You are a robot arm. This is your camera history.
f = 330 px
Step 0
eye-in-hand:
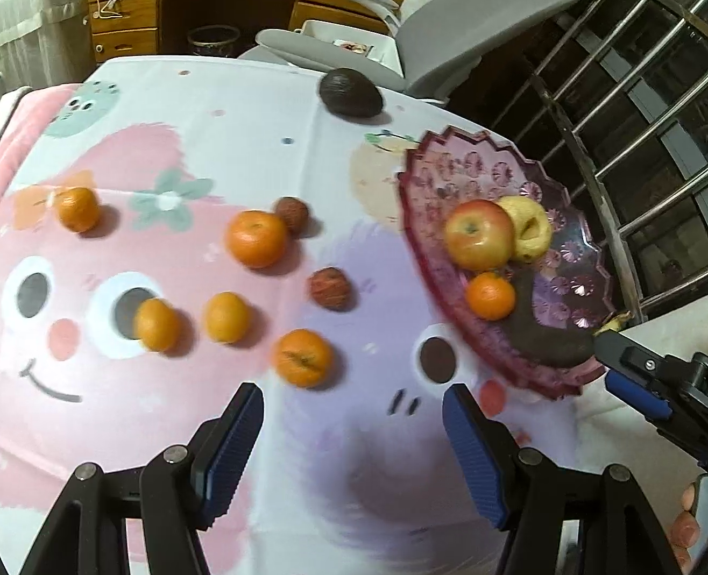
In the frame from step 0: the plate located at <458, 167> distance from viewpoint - 32 centimeters.
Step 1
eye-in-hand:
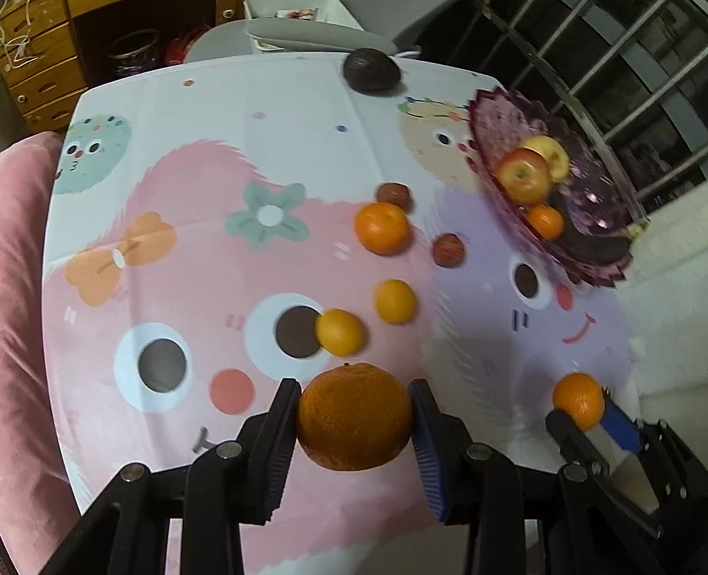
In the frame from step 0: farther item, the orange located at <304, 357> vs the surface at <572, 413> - The surface at <572, 413>.
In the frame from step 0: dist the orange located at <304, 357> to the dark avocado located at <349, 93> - 29 centimeters.
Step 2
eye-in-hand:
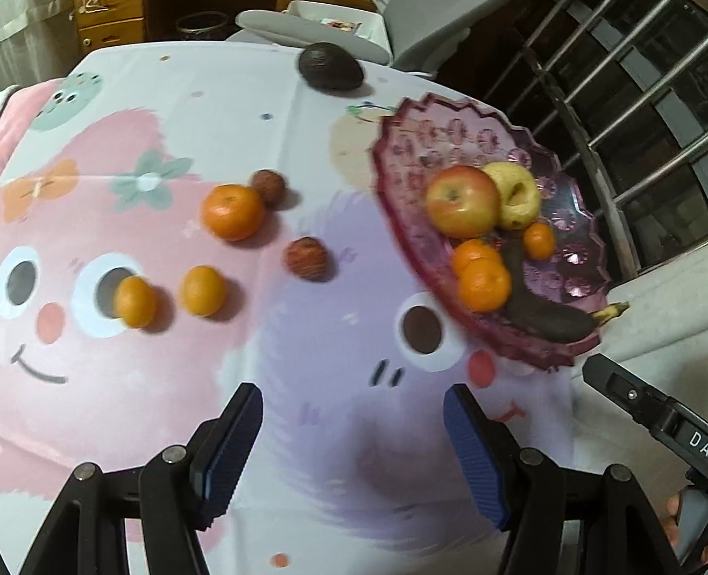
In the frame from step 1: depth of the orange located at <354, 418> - 9 centimeters.
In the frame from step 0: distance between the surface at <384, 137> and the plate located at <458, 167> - 10 centimeters.
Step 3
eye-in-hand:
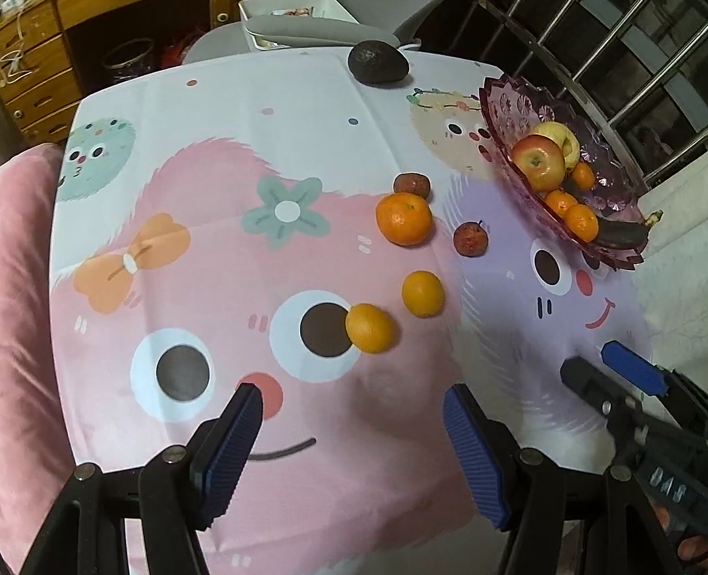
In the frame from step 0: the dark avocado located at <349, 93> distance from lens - 32 centimeters.
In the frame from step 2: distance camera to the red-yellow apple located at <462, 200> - 26 centimeters.
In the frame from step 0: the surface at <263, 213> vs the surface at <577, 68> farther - The surface at <577, 68>.
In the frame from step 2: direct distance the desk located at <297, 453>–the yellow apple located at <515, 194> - 30 centimeters.
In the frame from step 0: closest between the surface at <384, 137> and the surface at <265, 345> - The surface at <265, 345>.
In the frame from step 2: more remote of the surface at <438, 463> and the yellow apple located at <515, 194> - The yellow apple located at <515, 194>.
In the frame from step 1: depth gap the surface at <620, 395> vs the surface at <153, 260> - 9 centimeters.
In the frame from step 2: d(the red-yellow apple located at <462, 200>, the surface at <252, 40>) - 38 centimeters.
